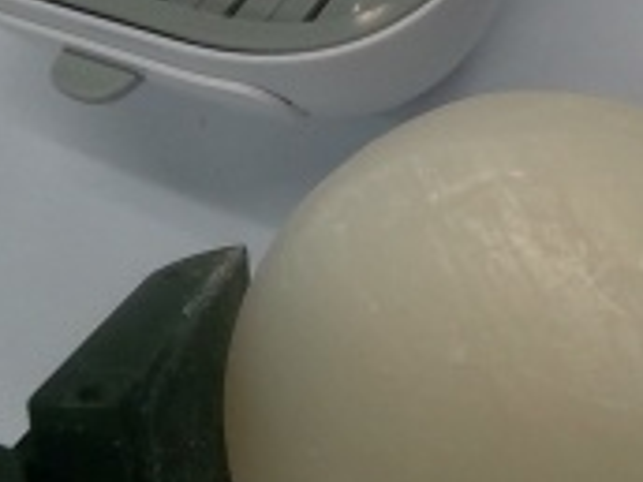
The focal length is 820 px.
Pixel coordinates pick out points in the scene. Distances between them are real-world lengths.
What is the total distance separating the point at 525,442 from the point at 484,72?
0.421 feet

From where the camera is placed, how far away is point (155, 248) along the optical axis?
0.21 m

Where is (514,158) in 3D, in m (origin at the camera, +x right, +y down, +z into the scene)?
(0.019, -0.008, 0.078)

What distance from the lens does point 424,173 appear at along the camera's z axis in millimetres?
81

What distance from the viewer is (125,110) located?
0.22 metres

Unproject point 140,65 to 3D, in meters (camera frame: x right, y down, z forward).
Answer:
(-0.036, -0.036, 0.174)

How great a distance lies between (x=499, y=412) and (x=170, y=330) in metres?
0.03

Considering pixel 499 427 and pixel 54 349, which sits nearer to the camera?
pixel 499 427

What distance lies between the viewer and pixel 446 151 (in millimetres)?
81

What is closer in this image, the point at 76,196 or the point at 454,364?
the point at 454,364

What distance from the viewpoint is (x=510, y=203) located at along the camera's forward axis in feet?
0.25

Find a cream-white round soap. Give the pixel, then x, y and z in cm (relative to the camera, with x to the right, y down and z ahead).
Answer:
(540, 386), at (2.0, 1.3, 7.2)

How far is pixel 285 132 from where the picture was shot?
0.20 metres

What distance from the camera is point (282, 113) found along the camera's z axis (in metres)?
0.17

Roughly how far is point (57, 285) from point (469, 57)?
115 millimetres

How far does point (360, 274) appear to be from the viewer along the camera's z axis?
0.264 feet

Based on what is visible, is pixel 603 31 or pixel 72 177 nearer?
pixel 603 31
